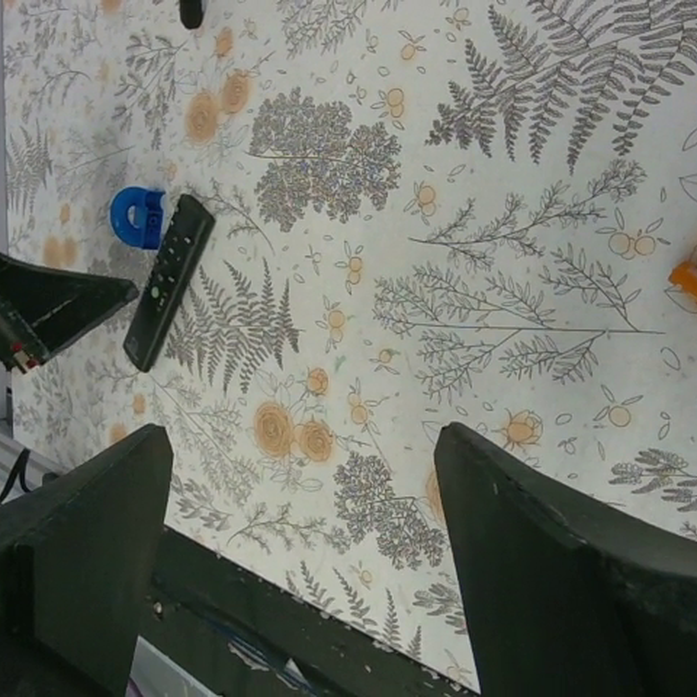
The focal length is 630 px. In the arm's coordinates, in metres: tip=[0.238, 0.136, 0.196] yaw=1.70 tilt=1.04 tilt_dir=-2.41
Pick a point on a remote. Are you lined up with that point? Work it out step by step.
Remote: pixel (169, 280)
Going straight down, the gripper lands at: (601, 367)
Error right in the image ≈ -0.326 m
Error up in the image ≈ 0.048 m
Image right, in the arm's axes = (cos(yaw), sin(yaw)) = (cos(1.70), sin(1.70)) = (-0.129, 0.992)
Image up, in the arm's axes = (-sin(yaw), cos(yaw)) = (-0.992, -0.129)
Move = error right * image right + error up * image up = -0.326 * (-0.129, 0.992) + 0.048 * (-0.992, -0.129) = (-0.006, -0.330) m
Target = tip + move = (0.238, 0.136) + (-0.006, -0.330) = (0.232, -0.194) m
Length of the move = sqrt((-0.006)^2 + (-0.330)^2) = 0.330 m
Lined up (within 0.02 m)? 0.330 >= 0.02, so no
